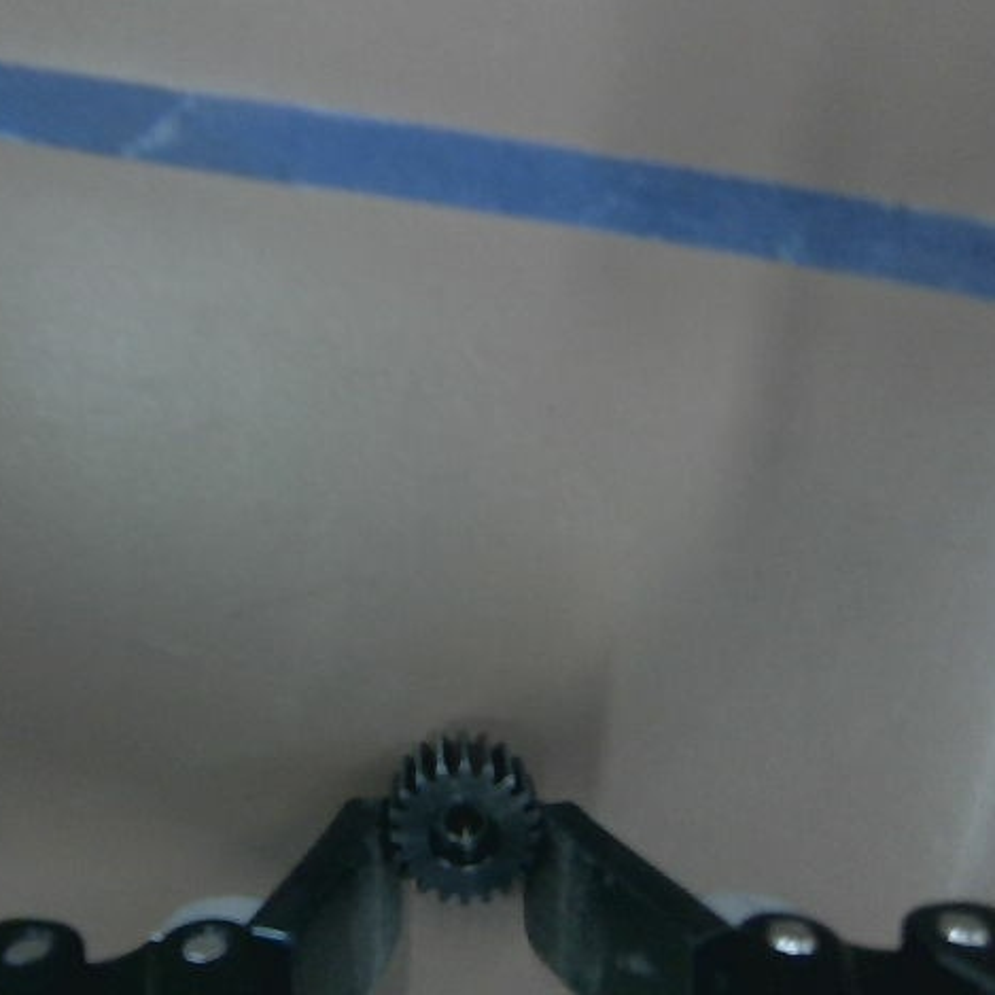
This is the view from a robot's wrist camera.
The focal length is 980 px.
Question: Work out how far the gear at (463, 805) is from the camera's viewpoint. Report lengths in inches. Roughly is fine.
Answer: About 6 in.

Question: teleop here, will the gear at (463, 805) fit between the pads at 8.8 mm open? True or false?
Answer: false

